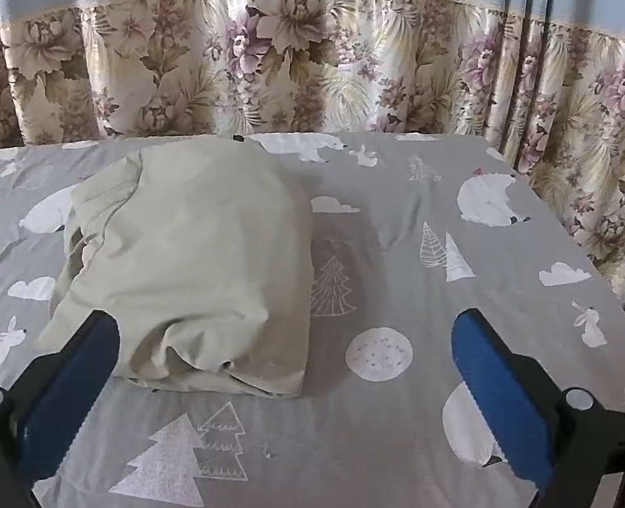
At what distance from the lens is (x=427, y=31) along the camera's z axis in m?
0.697

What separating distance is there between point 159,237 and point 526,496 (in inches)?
14.05

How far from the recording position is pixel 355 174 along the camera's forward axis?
22.58 inches

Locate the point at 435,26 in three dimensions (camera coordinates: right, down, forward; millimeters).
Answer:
(255, -442, 691)

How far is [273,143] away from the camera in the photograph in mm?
645

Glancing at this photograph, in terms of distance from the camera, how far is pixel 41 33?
0.549 m

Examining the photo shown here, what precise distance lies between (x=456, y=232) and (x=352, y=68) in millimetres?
401

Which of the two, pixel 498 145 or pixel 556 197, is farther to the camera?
pixel 556 197

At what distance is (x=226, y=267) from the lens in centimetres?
28.7

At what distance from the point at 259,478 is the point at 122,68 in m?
0.643

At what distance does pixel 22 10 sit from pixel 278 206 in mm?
634

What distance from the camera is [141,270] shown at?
291mm

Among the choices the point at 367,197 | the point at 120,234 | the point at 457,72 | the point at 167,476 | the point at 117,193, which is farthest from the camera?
the point at 457,72

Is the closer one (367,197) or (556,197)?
(367,197)

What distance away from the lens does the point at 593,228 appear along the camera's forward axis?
0.805 m

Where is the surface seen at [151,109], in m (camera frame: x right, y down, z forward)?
(-0.297, -0.262, 0.674)

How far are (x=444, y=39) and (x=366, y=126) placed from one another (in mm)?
251

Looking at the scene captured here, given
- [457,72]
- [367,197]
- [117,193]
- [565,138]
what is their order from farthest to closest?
[565,138] → [457,72] → [367,197] → [117,193]

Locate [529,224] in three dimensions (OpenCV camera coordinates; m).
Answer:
(0.296, -0.032, 0.498)

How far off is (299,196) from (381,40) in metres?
0.428

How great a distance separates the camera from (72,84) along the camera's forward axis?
0.666 metres

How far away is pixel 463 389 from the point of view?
0.315 m

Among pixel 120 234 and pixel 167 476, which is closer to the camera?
pixel 167 476
